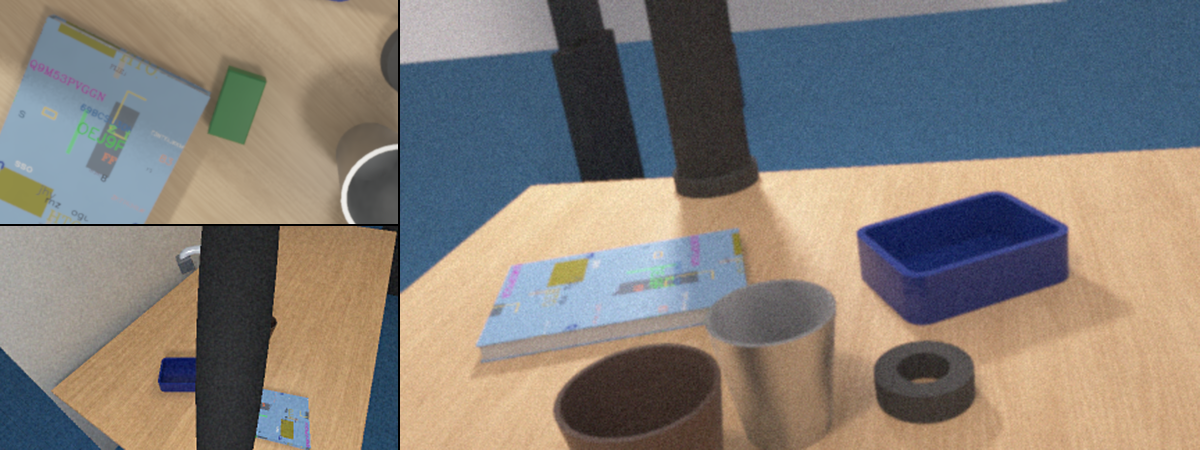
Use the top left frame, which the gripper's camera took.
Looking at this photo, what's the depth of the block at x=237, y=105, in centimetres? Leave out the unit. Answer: 38.8
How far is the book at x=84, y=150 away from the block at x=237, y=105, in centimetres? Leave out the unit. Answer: 12.8
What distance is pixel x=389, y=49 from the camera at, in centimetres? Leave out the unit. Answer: 36.9
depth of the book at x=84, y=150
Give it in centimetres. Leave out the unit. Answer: 41.1
